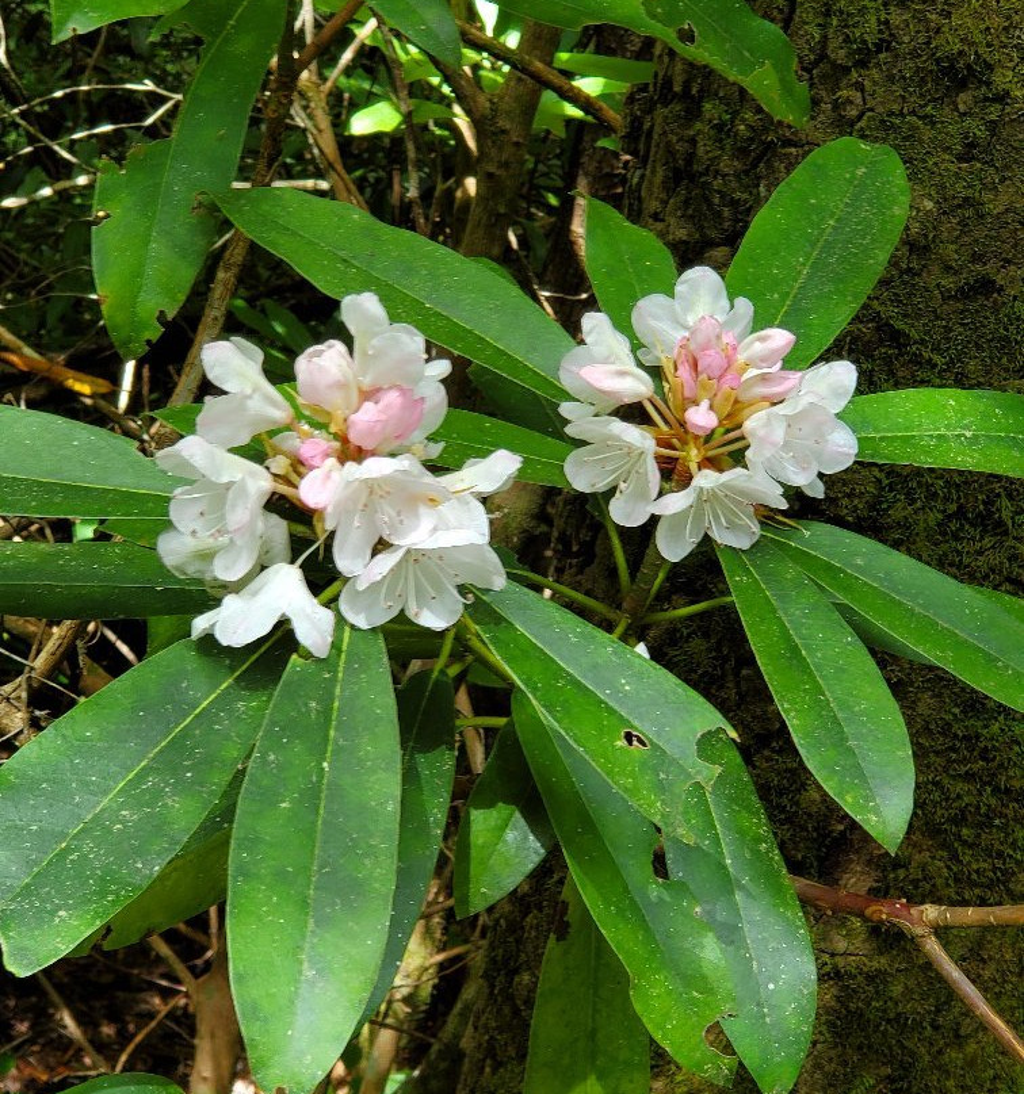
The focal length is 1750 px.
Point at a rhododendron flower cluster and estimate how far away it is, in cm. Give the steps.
Pixel: (331, 488)
Edge pixels: (157, 544), (515, 455)
Size in the image = sqrt((515 - 157)^2 + (544 - 455)^2) = 369 px
Real size: about 9.4 cm
Distance = focal length * real size / size in the image = 1750 * 9.4 / 369 = 44.6 cm
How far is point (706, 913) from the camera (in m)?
0.472
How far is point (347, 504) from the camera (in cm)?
44.3
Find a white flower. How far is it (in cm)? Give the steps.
Pixel: (420, 582)
Edge pixels: (339, 607), (499, 558)
Size in the image = sqrt((499 - 339)^2 + (607 - 558)^2) = 167 px
Real size: about 4.4 cm
Distance = focal length * real size / size in the image = 1750 * 4.4 / 167 = 46.1 cm
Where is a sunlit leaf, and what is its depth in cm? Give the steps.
Pixel: (631, 898)
Edge pixels: (523, 692), (726, 1079)
Size in the image = sqrt((726 - 523)^2 + (1079 - 692)^2) = 437 px
Real size: about 11.5 cm
Distance = focal length * real size / size in the image = 1750 * 11.5 / 437 = 46.1 cm
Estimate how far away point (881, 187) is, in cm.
53.6
